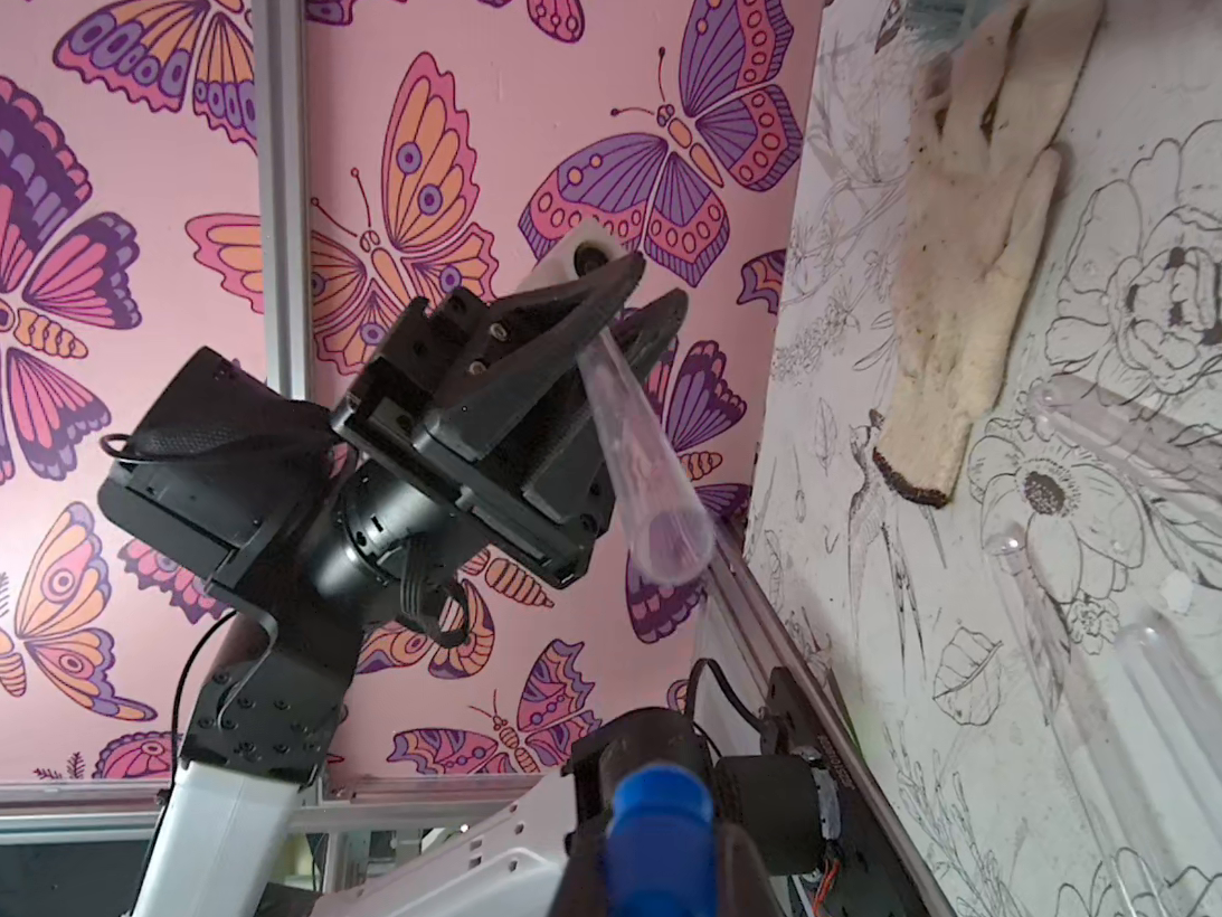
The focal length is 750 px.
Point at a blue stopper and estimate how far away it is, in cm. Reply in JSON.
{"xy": [660, 889], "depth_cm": 8.2}
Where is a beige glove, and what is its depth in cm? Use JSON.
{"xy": [988, 262], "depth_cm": 31.6}
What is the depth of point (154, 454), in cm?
27.4
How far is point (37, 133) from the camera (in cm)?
56.3
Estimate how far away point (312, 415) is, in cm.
30.5
